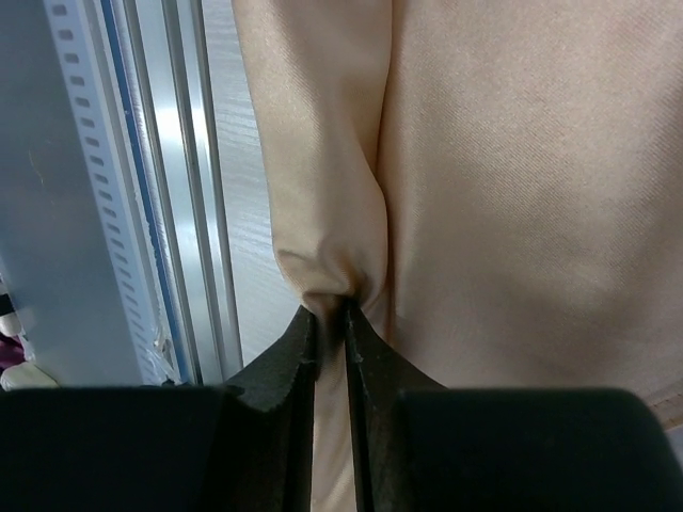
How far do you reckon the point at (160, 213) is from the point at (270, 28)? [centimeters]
14.8 cm

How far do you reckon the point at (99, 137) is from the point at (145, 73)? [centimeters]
7.0 cm

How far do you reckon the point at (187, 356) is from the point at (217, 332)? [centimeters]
5.2 cm

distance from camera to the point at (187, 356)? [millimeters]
267 mm

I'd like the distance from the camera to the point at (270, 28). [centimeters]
10.3 cm

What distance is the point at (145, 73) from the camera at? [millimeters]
185 mm

